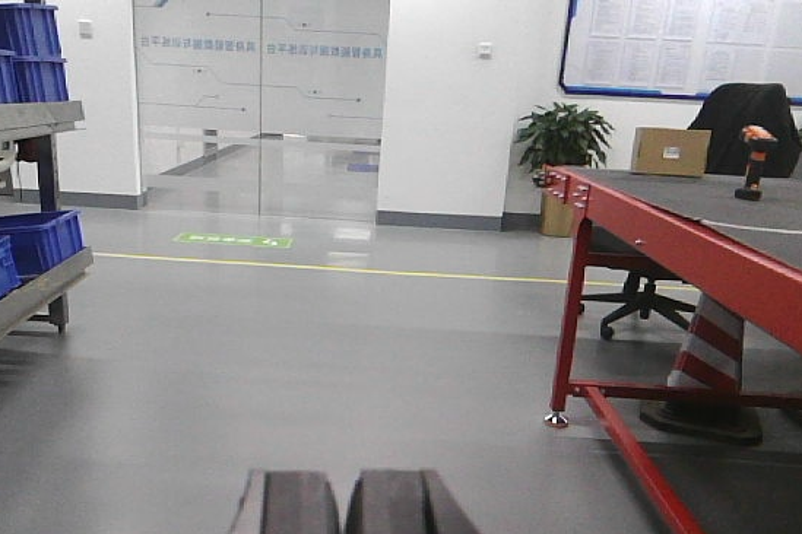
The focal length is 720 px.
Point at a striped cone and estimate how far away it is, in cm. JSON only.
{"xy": [709, 364], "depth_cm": 229.6}
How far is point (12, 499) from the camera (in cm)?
177.4
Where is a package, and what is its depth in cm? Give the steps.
Pixel: (662, 152)
Endpoints: (632, 149), (706, 153)
Span in pixels = √((706 − 632)² + (153 − 149)²) = 74 px
Physical span ≈ 24.7 cm
Depth = focal length × physical span / span in pixels = 720 × 24.7 / 74 = 240.3 cm
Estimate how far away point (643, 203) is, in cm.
178.6
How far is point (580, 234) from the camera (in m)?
2.186
